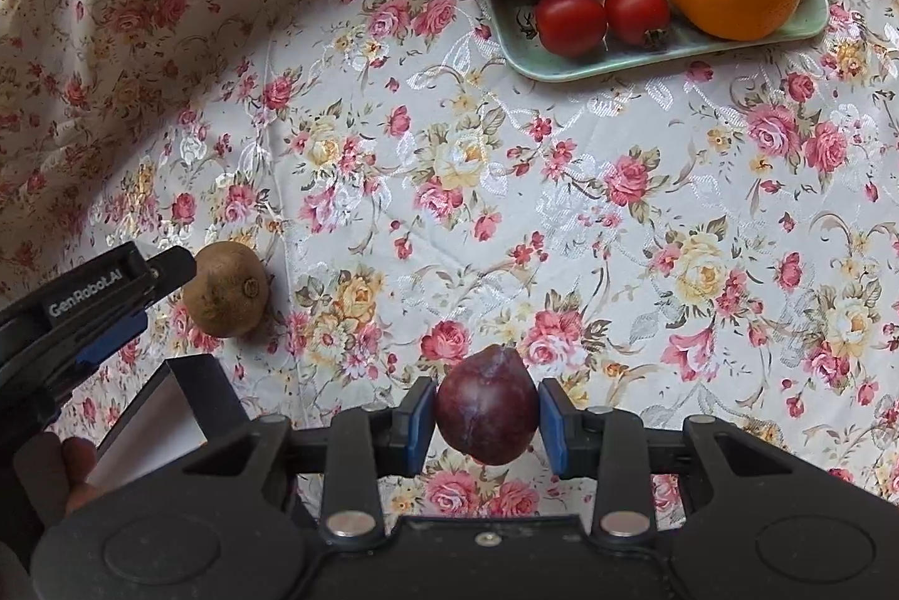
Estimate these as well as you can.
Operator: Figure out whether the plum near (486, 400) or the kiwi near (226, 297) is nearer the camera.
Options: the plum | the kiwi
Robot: the plum
